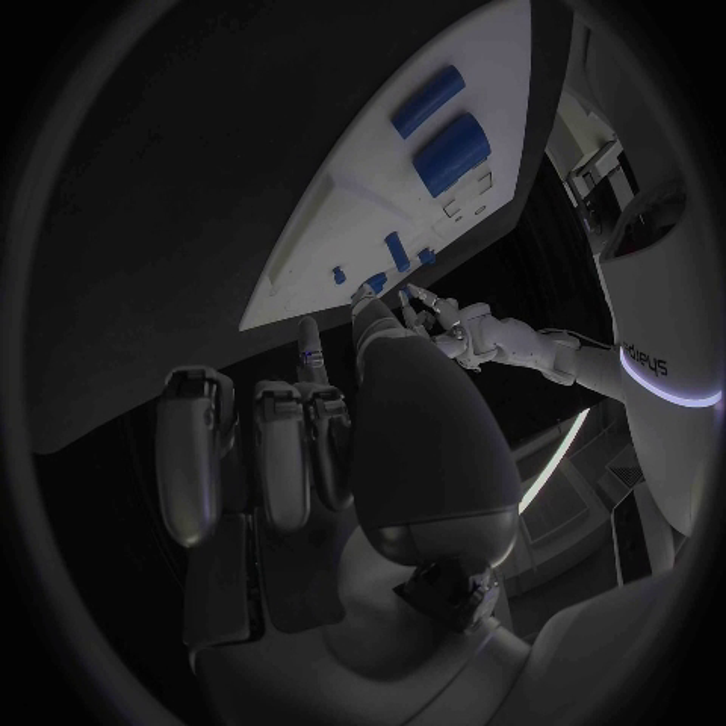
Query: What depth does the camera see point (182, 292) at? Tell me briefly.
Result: The photo places point (182, 292) at a depth of 125 millimeters.
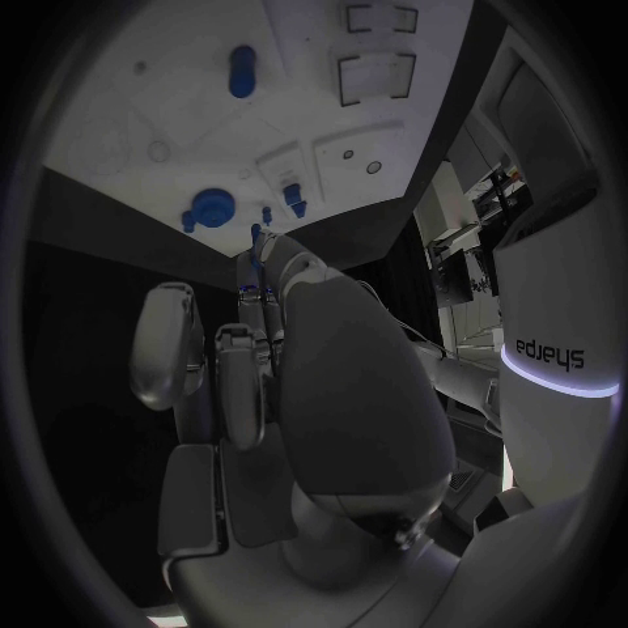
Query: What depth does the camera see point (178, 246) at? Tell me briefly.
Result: The photo places point (178, 246) at a depth of 257 millimeters.
